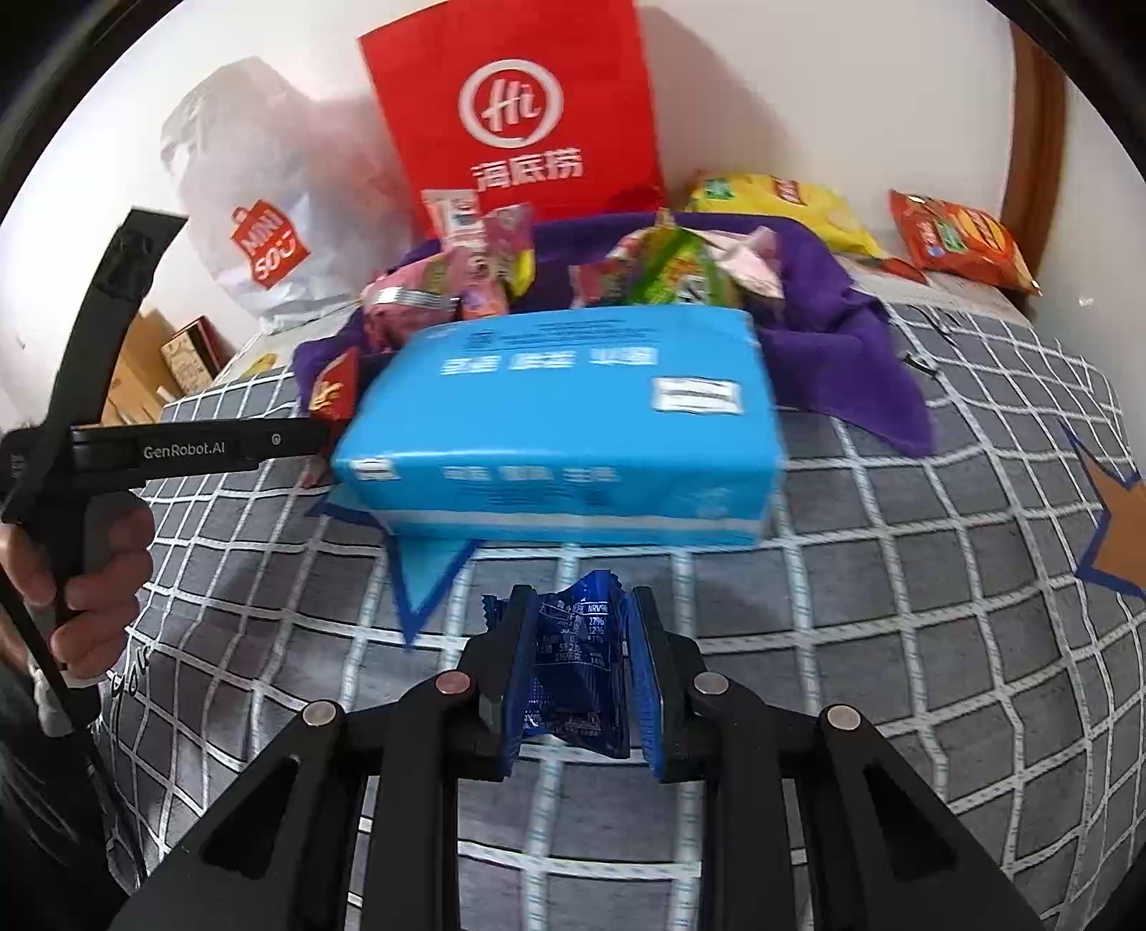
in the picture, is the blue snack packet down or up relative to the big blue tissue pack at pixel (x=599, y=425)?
down

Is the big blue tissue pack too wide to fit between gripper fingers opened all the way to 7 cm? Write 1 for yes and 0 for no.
1

